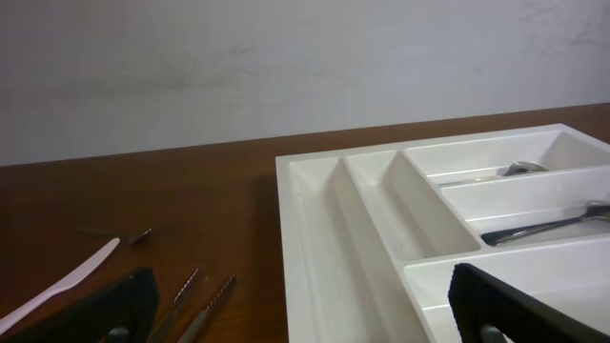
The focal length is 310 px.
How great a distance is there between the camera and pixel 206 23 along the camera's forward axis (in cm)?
51.9

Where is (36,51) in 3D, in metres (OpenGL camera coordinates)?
(-0.449, 0.201, -0.510)

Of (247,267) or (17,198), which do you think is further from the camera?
(17,198)

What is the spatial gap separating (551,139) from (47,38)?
808mm

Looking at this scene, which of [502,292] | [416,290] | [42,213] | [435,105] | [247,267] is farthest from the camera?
[435,105]

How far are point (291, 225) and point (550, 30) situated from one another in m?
0.643

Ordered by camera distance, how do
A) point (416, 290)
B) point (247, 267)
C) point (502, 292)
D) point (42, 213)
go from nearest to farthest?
1. point (502, 292)
2. point (416, 290)
3. point (247, 267)
4. point (42, 213)

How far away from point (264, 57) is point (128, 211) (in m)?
0.337

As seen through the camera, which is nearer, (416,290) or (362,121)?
(416,290)

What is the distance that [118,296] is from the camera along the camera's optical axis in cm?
7.7

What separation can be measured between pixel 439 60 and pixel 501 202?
0.335 m

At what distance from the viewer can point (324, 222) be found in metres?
0.384

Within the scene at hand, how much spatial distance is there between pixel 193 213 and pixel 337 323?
0.813ft

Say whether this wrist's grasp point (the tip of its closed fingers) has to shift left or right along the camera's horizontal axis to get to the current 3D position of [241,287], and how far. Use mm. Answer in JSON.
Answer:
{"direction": "left", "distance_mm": 63}

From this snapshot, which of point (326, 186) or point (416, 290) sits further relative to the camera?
point (326, 186)

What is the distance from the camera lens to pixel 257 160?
1.772ft

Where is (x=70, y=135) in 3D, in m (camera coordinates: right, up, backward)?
(-0.447, 0.070, -0.579)

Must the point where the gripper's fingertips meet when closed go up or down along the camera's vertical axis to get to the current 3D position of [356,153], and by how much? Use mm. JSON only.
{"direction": "up", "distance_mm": 60}

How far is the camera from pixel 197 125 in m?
0.597

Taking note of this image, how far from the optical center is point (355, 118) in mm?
625

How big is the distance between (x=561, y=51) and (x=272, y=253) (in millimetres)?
687

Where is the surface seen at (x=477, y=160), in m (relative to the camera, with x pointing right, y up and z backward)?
(0.251, 0.018, -0.451)

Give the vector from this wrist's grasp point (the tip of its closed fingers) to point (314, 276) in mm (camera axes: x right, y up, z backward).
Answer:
(9, -71, -216)

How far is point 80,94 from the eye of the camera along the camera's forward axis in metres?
0.548

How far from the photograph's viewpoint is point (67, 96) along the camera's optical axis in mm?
547

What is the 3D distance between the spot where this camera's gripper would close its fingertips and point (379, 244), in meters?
0.204

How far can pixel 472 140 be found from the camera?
0.440m
